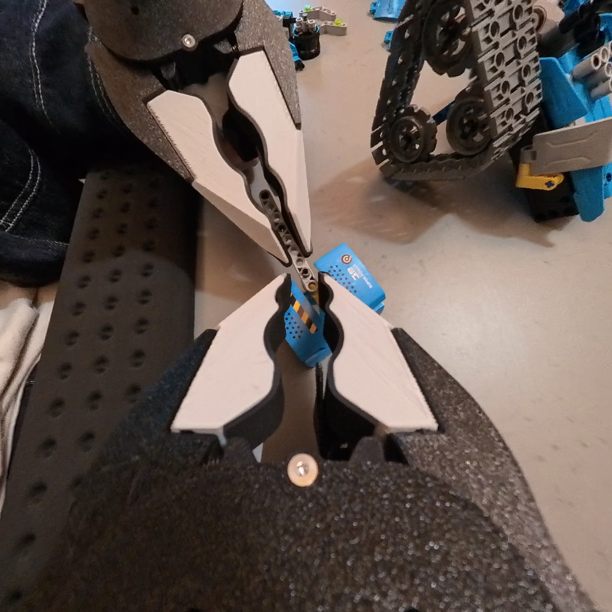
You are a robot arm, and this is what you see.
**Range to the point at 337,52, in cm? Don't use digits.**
Thirty centimetres.

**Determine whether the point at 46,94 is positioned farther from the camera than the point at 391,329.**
Yep.

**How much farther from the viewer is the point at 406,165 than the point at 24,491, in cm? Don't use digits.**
Seven centimetres.

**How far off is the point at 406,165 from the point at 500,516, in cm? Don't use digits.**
Twenty-two centimetres.

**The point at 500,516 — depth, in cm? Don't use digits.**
Five centimetres.

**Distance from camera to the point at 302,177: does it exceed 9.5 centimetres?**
Yep.

